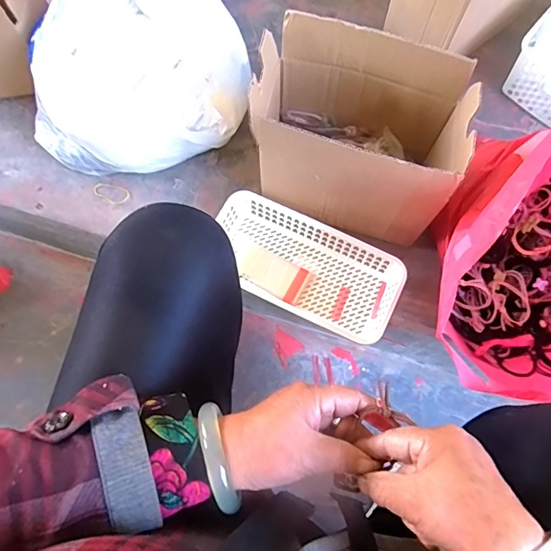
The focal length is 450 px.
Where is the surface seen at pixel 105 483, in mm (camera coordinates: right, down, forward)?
(-103, 127, 276)

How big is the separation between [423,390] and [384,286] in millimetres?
259

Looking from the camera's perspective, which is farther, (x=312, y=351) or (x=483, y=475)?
(x=312, y=351)

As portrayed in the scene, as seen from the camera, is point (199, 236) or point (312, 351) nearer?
point (199, 236)

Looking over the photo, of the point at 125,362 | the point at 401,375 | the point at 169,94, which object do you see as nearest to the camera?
the point at 125,362

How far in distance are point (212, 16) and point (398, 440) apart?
0.645 meters

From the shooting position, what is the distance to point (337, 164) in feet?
1.661

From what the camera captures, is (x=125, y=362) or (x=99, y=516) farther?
(x=125, y=362)

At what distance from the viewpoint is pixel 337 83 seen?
0.586 m

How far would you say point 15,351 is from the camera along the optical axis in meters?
0.819

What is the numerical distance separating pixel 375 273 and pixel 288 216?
14.7 cm

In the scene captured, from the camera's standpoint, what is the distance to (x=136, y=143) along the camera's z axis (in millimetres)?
619

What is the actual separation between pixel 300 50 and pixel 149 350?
1.323 ft

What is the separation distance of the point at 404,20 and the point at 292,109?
0.266 metres

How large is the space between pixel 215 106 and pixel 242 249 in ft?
0.656

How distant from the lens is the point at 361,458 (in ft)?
1.048

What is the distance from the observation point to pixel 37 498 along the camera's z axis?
0.271m

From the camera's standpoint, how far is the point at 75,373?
1.192 feet

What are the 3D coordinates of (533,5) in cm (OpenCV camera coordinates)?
(44.6, -46.6, 78.3)

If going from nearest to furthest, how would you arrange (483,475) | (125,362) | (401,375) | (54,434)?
(483,475) → (54,434) → (125,362) → (401,375)

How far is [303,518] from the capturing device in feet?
1.164

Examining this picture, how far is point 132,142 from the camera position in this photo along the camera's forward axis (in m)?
0.620

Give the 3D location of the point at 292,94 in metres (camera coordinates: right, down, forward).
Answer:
(0.024, -0.249, 0.624)
